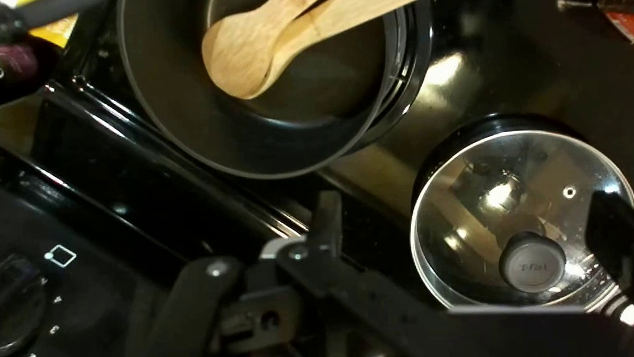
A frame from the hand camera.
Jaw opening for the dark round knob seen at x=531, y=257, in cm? 5.1 cm.
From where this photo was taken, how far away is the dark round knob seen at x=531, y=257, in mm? 371 mm.
